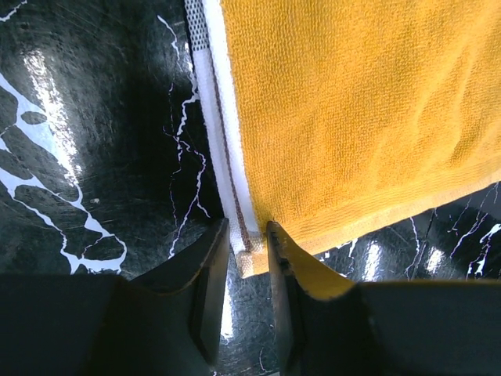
### how far sideways is the towel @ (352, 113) from the tool tip
Use inches. Tell me briefly.
1.9 inches to the right, roughly.

### How far must I push the gripper forward so the fingertips line up with the towel? Use inches. Tell me briefly.
Approx. 1.5 inches.

